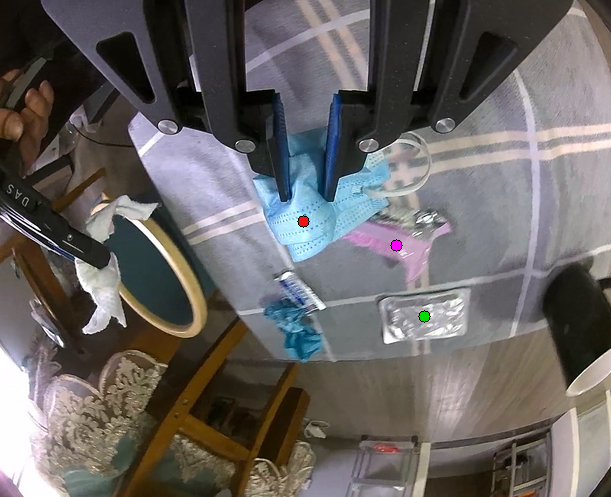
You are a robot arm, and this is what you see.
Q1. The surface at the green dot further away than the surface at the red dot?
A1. Yes

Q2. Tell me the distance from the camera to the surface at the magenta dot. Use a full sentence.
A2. The surface at the magenta dot appears at a camera distance of 179 mm.

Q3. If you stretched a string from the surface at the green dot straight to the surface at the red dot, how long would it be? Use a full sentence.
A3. The Euclidean distance from the surface at the green dot to the surface at the red dot measures 191 mm.

